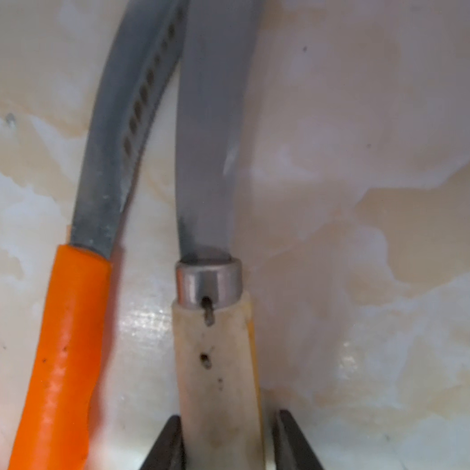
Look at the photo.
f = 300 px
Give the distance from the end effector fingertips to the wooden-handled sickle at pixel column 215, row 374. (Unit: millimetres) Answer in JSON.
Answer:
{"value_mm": 31}
